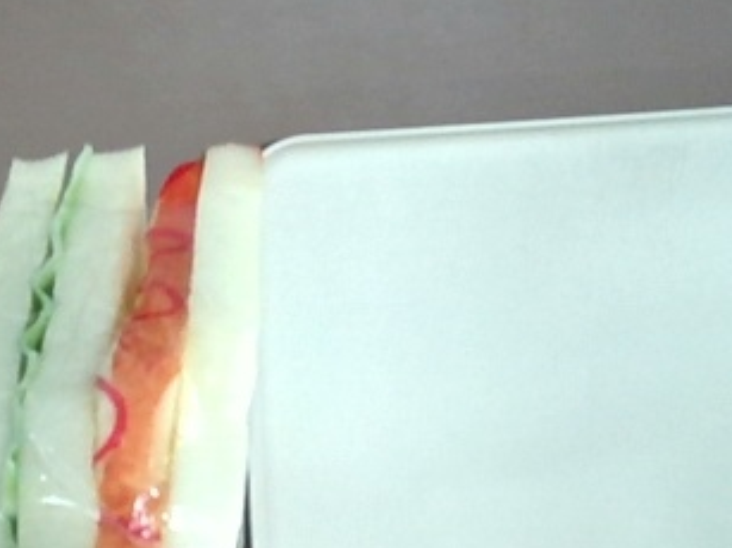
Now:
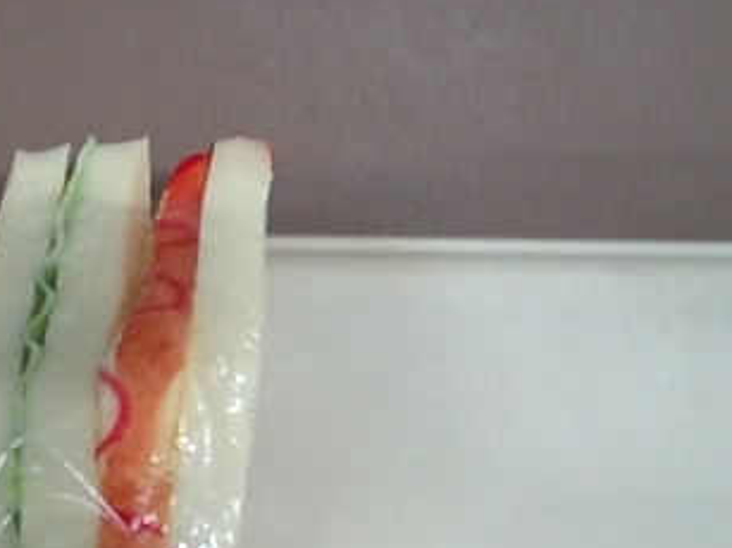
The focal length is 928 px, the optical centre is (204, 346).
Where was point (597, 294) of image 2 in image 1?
[555, 148]
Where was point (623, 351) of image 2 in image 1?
[570, 178]
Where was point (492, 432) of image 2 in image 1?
[505, 227]
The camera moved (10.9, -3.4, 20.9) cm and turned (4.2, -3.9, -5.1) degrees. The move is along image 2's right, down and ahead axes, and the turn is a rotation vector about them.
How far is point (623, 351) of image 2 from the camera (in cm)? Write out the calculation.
In image 1: (570, 178)
Lens distortion: small
Without the rotation = (570, 178) rotated by (-4.2, 3.9, 5.1) degrees = (652, 280)
Parallax in y = 280 − 351 = -71 px
Pixels from centre = 280 − 346 = -66 px
Depth = (focal length × move down − pixels from centre × move ahead) / parallax = (928 × (-3.4) − (-66) × 20.9) / (-71) = (-3155.2 − (-1379.4)) / (-71) = -1775.8 / (-71) = 25.0 cm
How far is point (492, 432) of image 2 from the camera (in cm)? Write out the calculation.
In image 1: (505, 227)
Lens distortion: small
Without the rotation = (505, 227) rotated by (-4.2, 3.9, 5.1) degrees = (581, 324)
Parallax in y = 324 − 432 = -108 px
Pixels from centre = 324 − 346 = -22 px
Depth = (focal length × move down − pixels from centre × move ahead) / parallax = (928 × (-3.4) − (-22) × 20.9) / (-108) = (-3155.2 − (-459.8)) / (-108) = -2695.4 / (-108) = 25.0 cm
